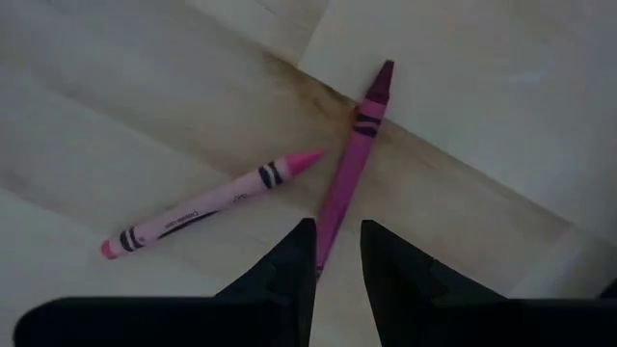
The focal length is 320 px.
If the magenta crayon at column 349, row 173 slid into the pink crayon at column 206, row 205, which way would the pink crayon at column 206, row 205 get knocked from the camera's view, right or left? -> Left
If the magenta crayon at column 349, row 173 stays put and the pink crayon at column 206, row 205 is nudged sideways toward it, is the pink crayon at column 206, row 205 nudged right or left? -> Right
